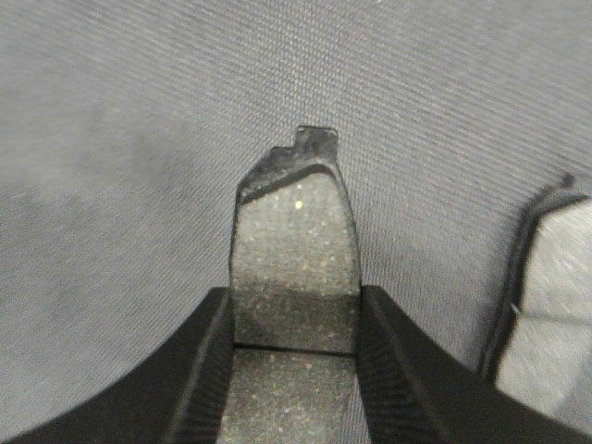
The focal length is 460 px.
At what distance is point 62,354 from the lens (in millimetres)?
202

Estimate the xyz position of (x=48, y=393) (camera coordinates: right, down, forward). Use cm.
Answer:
(-11.1, 8.4, 20.7)

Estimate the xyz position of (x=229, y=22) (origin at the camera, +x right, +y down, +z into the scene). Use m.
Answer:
(-0.025, -0.070, 0.175)

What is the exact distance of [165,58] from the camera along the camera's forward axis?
6.97 inches

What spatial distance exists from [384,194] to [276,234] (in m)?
0.084

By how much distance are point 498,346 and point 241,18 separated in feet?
0.551

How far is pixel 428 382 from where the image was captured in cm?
7.4

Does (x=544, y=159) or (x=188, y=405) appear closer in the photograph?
(x=188, y=405)

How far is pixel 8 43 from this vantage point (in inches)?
6.94

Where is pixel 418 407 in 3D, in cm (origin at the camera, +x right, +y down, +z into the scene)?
(1.8, 3.0, 6.8)

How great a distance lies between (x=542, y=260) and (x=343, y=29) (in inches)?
4.65

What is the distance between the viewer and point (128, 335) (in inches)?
7.89

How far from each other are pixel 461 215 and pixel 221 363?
0.413ft

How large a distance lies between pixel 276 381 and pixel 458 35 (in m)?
0.141

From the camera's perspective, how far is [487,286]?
0.641ft

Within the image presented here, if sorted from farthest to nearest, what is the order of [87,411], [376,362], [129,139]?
[129,139] > [376,362] > [87,411]

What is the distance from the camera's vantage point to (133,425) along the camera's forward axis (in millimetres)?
62

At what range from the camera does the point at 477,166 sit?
0.185 metres

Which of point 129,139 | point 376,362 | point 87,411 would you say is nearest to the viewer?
point 87,411

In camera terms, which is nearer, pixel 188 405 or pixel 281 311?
pixel 188 405

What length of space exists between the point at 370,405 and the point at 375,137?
0.356ft

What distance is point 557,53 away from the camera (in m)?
0.177
